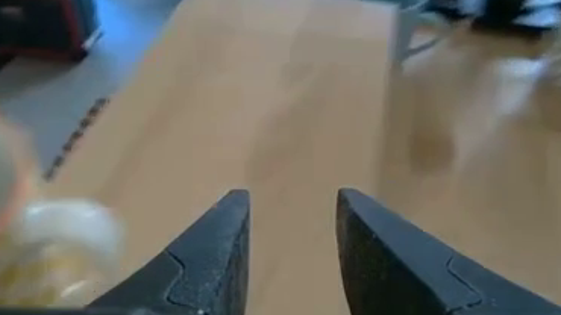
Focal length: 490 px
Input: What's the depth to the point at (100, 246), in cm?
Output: ~17.7cm
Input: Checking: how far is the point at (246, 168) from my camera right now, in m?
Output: ~0.315m
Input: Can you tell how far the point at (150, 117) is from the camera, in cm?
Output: ~34.5cm
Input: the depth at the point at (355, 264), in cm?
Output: ~9.3cm
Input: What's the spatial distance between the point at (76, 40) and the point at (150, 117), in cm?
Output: ~183.4cm
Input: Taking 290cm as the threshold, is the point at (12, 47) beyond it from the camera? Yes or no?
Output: no
